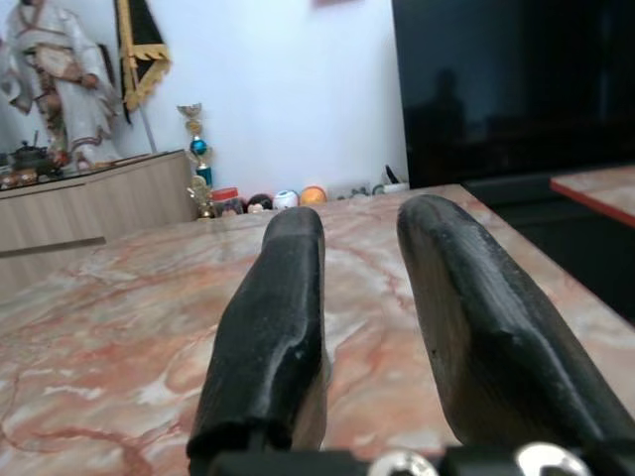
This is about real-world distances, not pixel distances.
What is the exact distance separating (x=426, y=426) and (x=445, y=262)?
243 millimetres

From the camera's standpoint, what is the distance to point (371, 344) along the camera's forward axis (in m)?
0.375

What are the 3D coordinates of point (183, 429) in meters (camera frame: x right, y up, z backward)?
(-0.101, -0.151, -0.307)

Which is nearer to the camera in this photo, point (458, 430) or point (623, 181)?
point (458, 430)

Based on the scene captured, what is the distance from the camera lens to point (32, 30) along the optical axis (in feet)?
4.166

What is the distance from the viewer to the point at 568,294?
1.340 ft

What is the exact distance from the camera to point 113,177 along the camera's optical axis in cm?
114.9

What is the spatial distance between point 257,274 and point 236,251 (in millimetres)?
682

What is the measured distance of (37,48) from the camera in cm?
127.6

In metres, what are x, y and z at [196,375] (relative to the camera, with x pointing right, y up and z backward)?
(-0.110, -0.133, -0.375)

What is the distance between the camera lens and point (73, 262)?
85.6cm

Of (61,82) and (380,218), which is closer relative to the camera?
(380,218)

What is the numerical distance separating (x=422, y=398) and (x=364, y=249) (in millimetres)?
353

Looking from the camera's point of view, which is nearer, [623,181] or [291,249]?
[291,249]

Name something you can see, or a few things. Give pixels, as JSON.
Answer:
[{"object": "dark screen", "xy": [507, 79]}]

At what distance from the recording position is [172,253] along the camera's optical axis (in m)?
0.796

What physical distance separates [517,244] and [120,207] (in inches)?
41.18

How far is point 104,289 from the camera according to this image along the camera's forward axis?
2.157 ft
